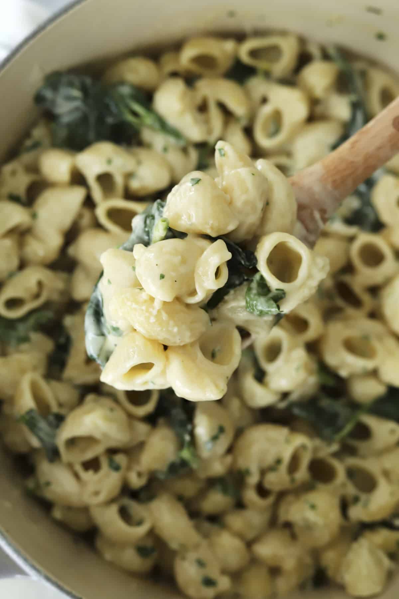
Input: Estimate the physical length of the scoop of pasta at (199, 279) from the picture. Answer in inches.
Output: 3.5 in
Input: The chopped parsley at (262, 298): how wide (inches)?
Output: 0.5 in
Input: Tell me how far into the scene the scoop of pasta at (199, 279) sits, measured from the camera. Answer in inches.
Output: 11.6 in
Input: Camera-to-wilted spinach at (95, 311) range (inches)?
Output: 13.2 in
